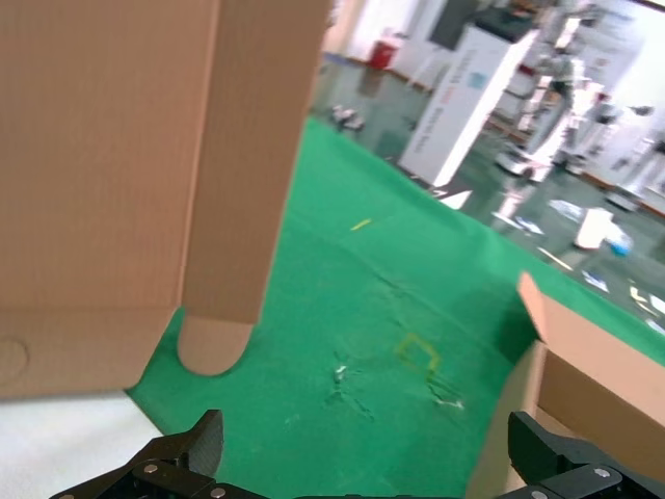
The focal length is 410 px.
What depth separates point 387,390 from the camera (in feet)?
0.976

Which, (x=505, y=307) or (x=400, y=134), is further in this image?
(x=400, y=134)

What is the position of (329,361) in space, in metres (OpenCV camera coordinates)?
(-0.004, 0.080, 0.300)

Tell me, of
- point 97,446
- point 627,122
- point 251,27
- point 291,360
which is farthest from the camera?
point 627,122

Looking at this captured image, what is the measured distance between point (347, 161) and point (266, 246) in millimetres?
475

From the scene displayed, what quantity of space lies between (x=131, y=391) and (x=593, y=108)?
673.0cm

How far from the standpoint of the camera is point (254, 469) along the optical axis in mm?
215

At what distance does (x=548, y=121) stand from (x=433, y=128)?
9.953 feet

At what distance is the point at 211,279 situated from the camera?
23.2 centimetres

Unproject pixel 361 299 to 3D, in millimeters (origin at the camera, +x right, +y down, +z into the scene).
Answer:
(24, 44, 377)

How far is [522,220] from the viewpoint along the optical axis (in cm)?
349.9

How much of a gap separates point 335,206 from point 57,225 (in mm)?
369

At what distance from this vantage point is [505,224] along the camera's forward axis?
3289 mm

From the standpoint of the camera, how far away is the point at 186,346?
251 millimetres

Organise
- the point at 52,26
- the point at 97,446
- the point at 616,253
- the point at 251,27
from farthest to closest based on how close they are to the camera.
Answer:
the point at 616,253, the point at 97,446, the point at 251,27, the point at 52,26

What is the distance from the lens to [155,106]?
0.543 ft

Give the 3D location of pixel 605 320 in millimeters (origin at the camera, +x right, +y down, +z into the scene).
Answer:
(373, 95, 556)

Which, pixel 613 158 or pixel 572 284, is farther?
pixel 613 158

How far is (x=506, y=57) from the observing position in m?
1.976

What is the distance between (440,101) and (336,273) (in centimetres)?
205.9

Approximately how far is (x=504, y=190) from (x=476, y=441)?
417.1 centimetres

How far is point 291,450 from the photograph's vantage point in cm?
23.2

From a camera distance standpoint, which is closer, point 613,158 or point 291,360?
point 291,360
